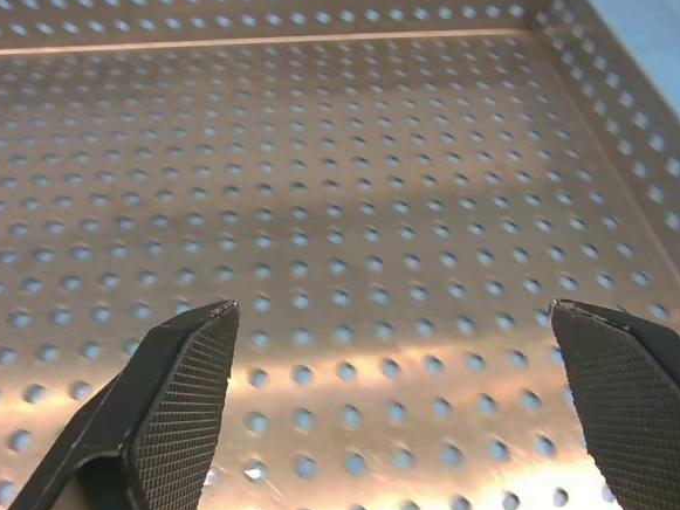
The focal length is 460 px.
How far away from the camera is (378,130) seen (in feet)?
0.900

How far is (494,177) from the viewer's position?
0.255m

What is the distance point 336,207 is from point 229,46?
0.525 feet

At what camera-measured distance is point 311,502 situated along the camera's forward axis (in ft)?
0.526

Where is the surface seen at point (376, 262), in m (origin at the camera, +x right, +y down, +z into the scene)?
(0.017, 0.004, 0.221)

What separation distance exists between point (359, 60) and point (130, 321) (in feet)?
0.720

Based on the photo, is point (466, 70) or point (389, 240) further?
point (466, 70)

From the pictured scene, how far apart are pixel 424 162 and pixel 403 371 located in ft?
0.413

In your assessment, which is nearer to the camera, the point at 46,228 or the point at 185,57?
the point at 46,228

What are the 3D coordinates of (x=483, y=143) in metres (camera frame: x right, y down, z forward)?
(0.083, -0.064, 0.268)

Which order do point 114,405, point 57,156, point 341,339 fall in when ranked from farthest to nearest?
point 57,156
point 341,339
point 114,405

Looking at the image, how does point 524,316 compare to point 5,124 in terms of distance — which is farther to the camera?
point 5,124

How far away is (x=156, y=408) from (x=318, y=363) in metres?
0.130

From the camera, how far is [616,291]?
0.214 meters

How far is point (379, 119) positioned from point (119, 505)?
0.832 feet

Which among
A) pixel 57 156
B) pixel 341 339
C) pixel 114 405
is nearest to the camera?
pixel 114 405

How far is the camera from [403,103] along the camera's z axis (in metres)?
0.287

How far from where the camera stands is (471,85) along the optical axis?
297mm

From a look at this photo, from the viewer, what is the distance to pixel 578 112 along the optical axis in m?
0.282

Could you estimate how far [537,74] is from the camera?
0.301 m

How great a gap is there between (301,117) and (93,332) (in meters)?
0.165

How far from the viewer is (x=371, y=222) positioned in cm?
23.5

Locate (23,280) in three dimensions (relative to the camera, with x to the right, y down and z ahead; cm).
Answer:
(-14.7, 1.2, 21.4)
